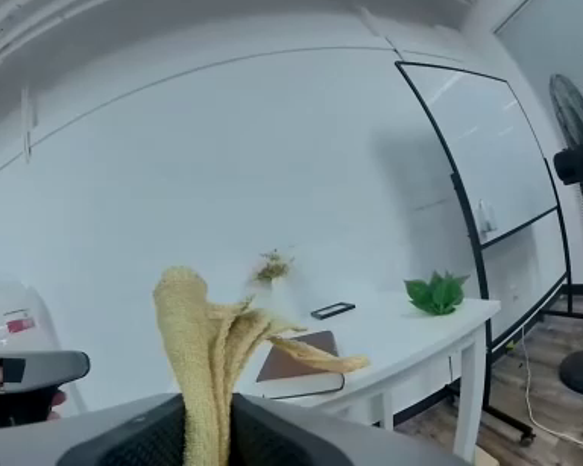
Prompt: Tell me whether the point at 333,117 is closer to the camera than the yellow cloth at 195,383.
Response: no

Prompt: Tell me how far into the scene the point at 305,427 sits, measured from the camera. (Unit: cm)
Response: 6

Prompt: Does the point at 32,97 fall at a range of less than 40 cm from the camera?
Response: no

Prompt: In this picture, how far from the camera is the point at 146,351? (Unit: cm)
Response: 78

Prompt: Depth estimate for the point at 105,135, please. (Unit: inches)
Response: 37

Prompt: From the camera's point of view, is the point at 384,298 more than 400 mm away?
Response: yes

